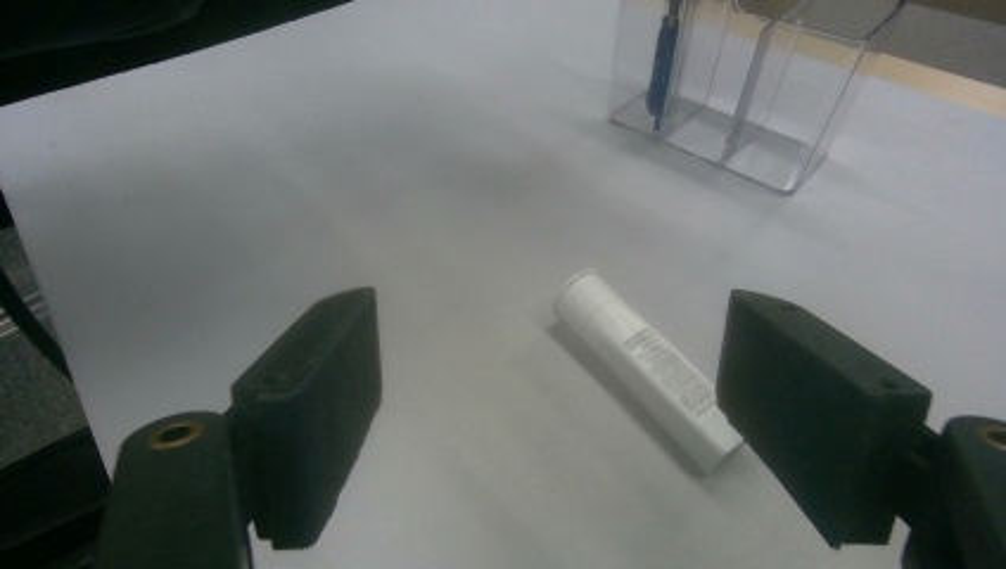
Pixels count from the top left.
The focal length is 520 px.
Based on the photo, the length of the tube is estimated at 87 millimetres.
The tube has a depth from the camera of 191 millimetres.
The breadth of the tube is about 23 millimetres.
